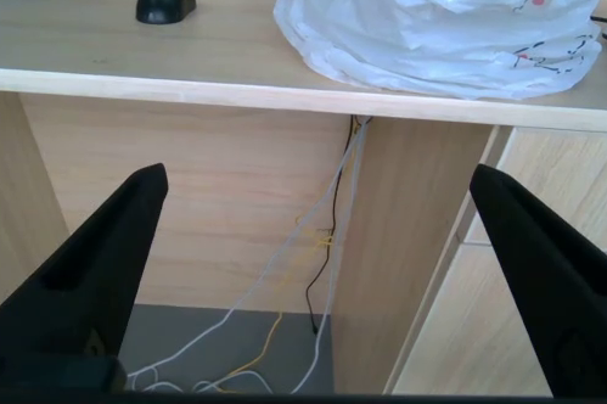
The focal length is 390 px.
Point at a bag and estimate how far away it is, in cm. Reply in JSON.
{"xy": [453, 21], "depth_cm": 23.8}
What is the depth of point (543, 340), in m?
0.09
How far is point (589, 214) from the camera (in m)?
0.37
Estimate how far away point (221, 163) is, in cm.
86.9
